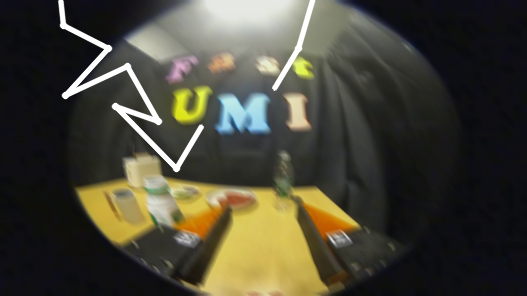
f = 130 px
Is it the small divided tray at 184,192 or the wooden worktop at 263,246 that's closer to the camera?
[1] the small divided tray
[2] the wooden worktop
[2]
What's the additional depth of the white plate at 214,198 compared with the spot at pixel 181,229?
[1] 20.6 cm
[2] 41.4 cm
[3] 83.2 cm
[2]
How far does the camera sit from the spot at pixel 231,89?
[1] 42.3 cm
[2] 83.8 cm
[2]
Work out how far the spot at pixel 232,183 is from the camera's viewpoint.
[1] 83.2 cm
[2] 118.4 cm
[1]
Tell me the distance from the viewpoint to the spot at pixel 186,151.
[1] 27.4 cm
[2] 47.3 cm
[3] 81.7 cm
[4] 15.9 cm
[3]
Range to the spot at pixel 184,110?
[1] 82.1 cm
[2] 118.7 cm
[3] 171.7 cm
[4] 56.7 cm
[1]
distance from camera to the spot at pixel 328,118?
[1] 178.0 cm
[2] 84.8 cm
[2]
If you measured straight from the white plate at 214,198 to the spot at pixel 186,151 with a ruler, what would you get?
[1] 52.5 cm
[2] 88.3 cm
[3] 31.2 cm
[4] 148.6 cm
[1]
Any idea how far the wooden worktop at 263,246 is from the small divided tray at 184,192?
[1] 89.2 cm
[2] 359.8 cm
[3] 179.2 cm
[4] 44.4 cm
[4]
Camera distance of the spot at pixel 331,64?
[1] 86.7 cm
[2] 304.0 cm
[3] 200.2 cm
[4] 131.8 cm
[1]
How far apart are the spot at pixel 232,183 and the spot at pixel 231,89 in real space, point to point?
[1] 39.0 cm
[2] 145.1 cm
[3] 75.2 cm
[3]
